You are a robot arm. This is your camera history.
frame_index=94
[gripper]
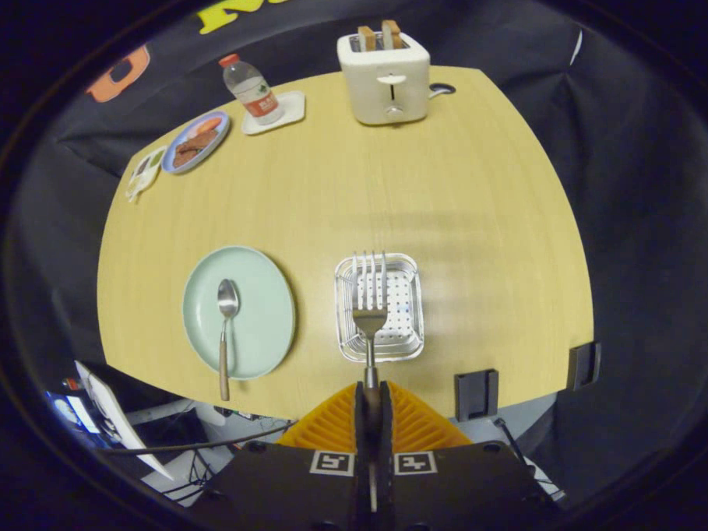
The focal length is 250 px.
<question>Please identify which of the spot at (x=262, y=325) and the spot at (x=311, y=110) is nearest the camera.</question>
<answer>spot at (x=262, y=325)</answer>
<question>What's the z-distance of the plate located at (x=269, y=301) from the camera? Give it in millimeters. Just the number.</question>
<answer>326</answer>
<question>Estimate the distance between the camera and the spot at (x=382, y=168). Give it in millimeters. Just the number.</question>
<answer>347</answer>
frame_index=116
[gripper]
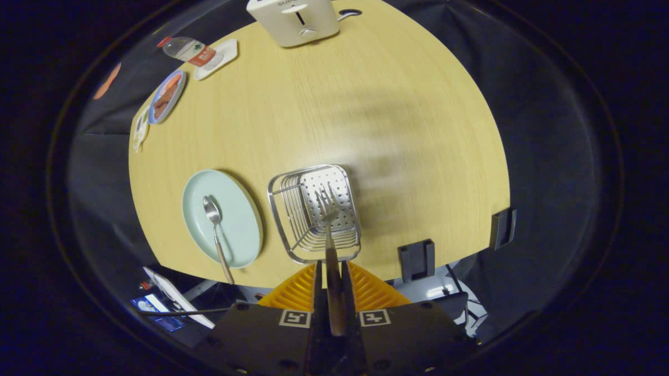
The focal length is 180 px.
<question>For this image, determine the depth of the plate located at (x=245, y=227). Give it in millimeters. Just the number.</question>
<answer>274</answer>
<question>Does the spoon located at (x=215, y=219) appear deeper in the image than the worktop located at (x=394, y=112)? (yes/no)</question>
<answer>yes</answer>
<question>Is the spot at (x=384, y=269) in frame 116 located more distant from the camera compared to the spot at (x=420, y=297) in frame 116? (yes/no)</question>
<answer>no</answer>
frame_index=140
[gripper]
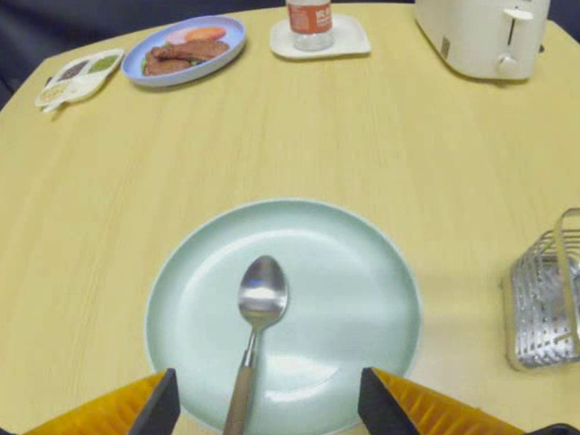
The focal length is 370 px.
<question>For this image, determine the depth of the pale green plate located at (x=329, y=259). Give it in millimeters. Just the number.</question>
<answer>279</answer>
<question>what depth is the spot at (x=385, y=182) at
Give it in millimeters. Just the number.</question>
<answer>322</answer>
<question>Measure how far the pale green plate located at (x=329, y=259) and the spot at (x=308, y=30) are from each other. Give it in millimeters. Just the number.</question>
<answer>362</answer>
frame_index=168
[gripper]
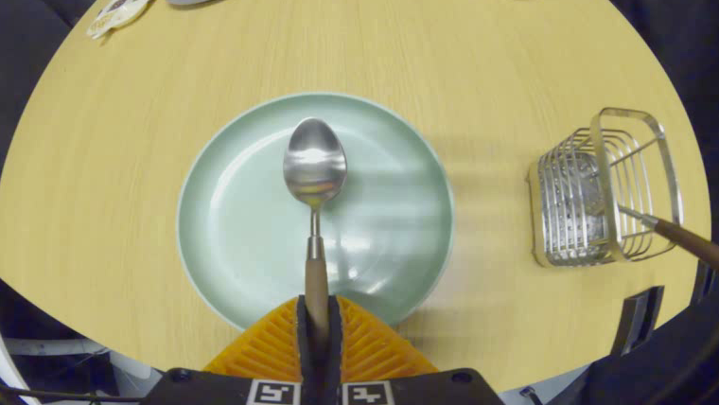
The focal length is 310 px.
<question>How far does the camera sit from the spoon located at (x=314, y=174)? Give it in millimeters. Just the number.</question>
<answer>173</answer>
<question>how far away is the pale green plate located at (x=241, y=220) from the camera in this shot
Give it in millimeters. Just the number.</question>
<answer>220</answer>
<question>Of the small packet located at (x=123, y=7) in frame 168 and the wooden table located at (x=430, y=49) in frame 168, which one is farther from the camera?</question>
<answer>small packet</answer>
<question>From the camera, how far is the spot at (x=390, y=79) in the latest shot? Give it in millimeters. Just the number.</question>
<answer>253</answer>
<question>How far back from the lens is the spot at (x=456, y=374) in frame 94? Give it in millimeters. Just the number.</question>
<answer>269</answer>
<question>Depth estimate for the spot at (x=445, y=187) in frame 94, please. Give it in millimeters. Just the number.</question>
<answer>326</answer>
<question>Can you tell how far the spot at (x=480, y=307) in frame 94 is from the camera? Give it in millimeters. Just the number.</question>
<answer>286</answer>
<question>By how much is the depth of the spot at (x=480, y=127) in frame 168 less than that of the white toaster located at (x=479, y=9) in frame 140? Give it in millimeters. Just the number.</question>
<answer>59</answer>
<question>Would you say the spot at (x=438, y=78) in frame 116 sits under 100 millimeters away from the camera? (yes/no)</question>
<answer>no</answer>
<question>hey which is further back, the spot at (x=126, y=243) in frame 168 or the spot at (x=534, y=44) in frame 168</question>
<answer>spot at (x=534, y=44) in frame 168</answer>
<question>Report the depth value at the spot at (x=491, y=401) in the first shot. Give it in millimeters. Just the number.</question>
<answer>230</answer>
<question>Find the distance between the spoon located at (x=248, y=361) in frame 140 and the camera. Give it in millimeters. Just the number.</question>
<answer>223</answer>
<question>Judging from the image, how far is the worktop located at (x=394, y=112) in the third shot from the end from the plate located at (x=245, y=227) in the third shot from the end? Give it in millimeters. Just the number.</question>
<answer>320</answer>
